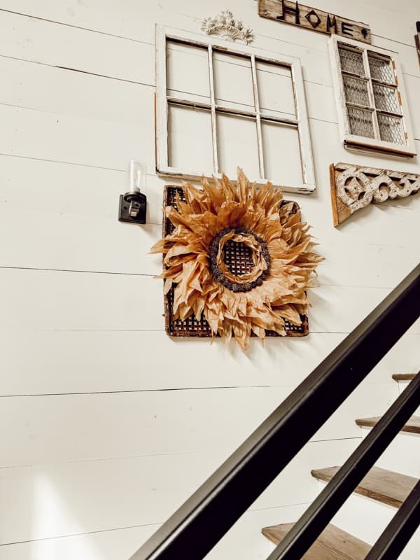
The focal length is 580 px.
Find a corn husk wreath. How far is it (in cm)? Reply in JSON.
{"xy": [211, 271], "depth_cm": 211.0}
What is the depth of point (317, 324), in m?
2.29
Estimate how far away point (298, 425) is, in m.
1.19
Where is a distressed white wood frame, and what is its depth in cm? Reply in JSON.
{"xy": [220, 108], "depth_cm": 233.3}
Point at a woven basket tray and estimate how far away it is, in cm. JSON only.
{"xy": [233, 264], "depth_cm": 217.4}
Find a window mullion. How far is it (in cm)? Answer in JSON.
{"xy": [213, 111], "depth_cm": 231.1}
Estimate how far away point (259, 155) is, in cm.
234.7
